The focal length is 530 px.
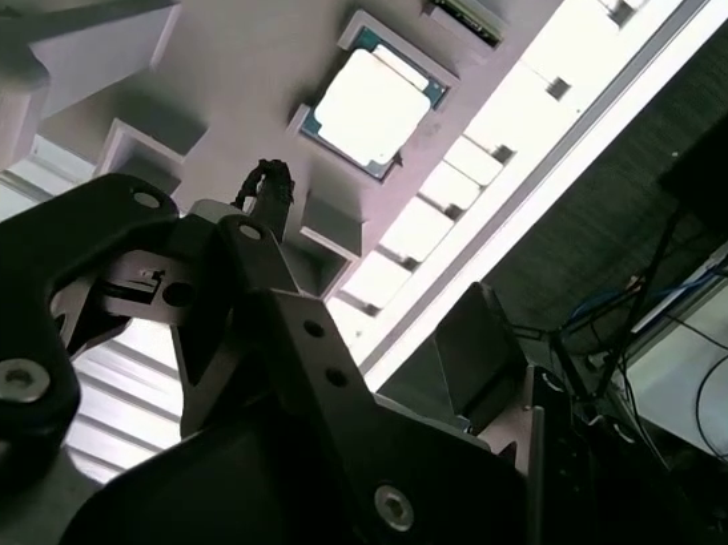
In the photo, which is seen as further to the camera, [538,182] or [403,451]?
[538,182]

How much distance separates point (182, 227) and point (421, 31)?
17.5cm

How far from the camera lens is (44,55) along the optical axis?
13.8 cm

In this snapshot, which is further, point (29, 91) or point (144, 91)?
point (144, 91)

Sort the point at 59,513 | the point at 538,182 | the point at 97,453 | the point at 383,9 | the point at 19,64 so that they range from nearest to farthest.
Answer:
the point at 59,513 → the point at 19,64 → the point at 383,9 → the point at 538,182 → the point at 97,453

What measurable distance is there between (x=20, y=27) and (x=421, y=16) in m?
0.163

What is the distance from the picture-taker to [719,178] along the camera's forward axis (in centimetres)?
108.1

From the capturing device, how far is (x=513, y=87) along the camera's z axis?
0.852 feet

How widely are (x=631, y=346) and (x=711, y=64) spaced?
60.7 centimetres

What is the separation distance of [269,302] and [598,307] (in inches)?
49.49

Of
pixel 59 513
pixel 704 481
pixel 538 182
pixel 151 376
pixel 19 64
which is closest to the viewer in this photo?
pixel 59 513

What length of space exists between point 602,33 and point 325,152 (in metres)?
0.139

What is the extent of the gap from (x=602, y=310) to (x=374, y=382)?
1.020 meters

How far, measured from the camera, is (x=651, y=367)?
1270 millimetres

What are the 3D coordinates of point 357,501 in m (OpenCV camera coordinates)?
(-0.001, 0.028, 0.064)

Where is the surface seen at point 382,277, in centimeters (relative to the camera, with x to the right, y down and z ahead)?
(1.1, 0.3, 31.7)

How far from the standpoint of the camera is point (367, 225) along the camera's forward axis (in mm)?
291

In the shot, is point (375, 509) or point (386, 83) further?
point (386, 83)

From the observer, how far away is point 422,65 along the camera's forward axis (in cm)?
23.7

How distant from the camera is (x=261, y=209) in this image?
13.2 cm

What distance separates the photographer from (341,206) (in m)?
0.285

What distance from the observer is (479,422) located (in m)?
0.130

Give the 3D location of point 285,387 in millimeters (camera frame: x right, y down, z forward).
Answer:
(-12, 18, 81)
